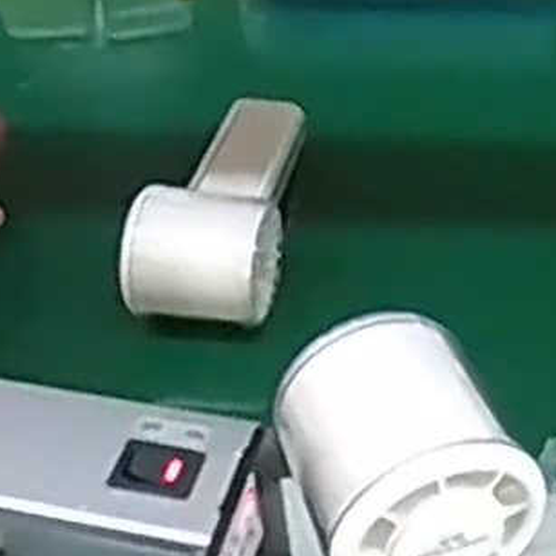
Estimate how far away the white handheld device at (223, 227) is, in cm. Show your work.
Edges: (240, 97), (201, 321)
Actual size ≈ 10.0 cm
Apparent size = √((240 - 201)² + (321 - 97)²) = 227 px
Focal length ≈ 1290 px
Depth = focal length × actual size / apparent size = 1290 × 10.0 / 227 = 56.8 cm
